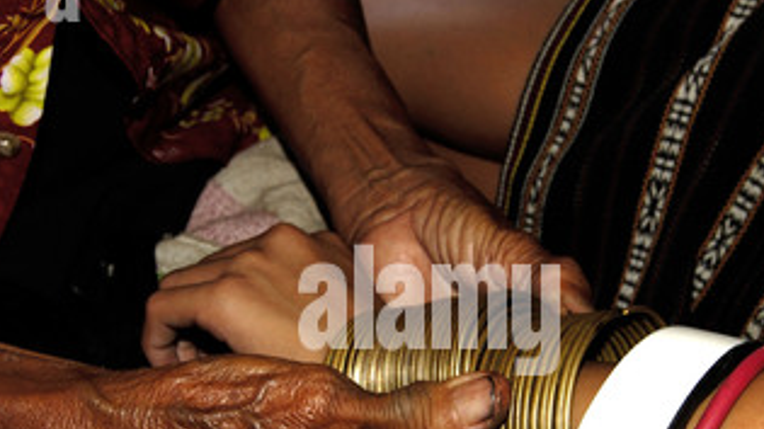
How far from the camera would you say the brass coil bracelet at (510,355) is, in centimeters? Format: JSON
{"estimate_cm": 43.1}

